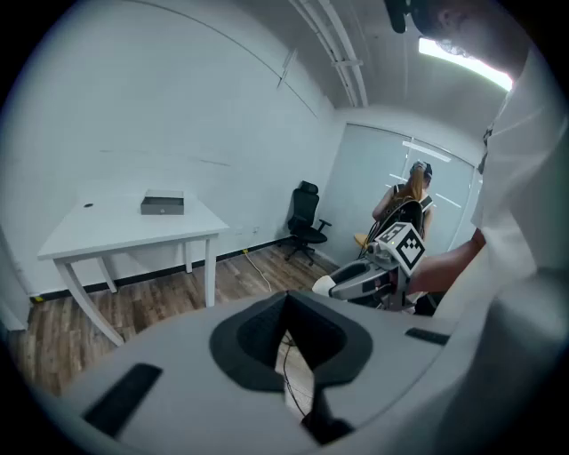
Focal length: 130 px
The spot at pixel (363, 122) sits 1.5 m from the camera.
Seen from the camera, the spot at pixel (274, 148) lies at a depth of 1.3 m.
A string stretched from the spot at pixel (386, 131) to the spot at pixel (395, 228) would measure 2.1 m.
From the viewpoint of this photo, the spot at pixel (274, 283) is 1.4 m away.
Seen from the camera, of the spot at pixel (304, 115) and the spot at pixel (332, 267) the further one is the spot at pixel (332, 267).
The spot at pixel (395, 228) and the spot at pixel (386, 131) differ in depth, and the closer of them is the spot at pixel (395, 228).
